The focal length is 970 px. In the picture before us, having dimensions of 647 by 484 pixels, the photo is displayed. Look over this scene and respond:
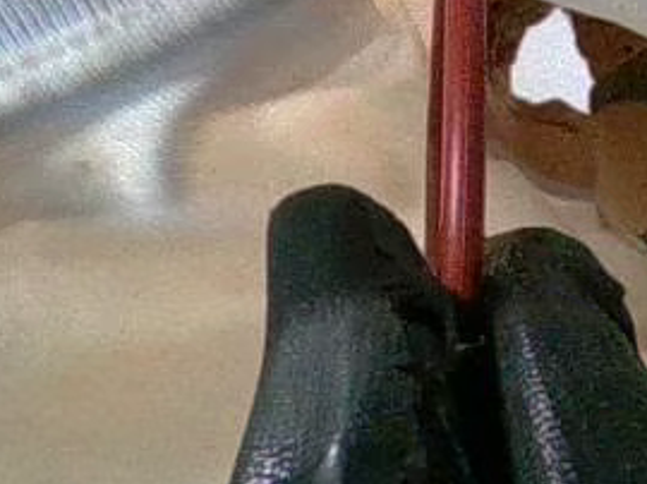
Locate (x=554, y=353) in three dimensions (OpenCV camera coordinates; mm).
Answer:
(17, 8, 72)

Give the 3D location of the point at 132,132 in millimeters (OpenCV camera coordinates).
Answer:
(-20, -11, 101)

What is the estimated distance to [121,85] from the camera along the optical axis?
90mm

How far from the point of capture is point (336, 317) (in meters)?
0.07

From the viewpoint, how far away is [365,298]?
0.245ft

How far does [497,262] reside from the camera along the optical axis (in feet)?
0.28

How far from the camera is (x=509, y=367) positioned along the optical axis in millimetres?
73

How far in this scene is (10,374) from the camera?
120 mm

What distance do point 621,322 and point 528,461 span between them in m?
0.02

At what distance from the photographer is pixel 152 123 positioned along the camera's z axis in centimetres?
10.0

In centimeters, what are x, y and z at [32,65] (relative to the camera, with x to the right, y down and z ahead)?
(-2.6, -1.6, 8.6)

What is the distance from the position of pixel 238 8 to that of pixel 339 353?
38 mm

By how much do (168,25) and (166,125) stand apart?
0.02 meters

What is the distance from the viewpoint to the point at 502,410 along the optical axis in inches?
2.84

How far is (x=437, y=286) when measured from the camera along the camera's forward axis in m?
0.08
